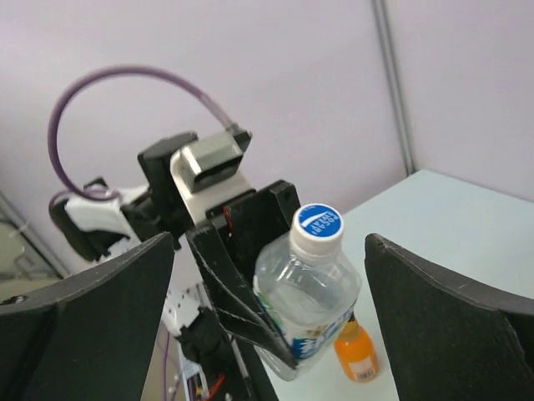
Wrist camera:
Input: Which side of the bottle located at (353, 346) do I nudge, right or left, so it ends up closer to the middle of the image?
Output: right
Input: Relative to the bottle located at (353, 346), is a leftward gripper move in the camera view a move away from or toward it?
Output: away from
